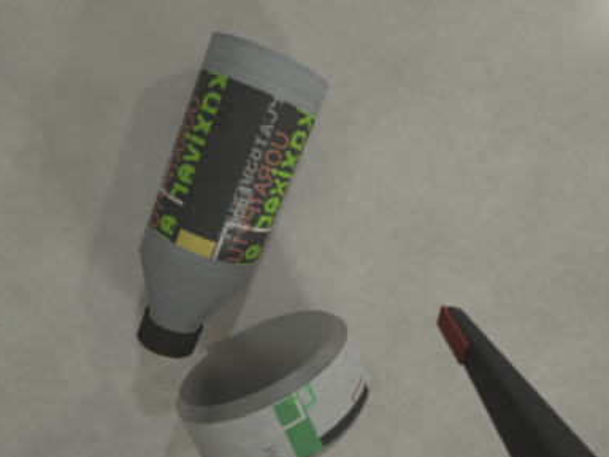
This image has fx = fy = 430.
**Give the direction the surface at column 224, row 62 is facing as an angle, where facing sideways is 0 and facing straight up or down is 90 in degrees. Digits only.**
60

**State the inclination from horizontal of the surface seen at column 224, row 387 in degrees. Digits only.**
90

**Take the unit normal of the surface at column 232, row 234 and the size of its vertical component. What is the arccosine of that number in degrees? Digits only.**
31

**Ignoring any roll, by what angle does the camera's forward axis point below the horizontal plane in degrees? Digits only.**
81

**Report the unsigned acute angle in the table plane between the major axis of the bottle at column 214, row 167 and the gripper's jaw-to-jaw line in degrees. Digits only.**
68

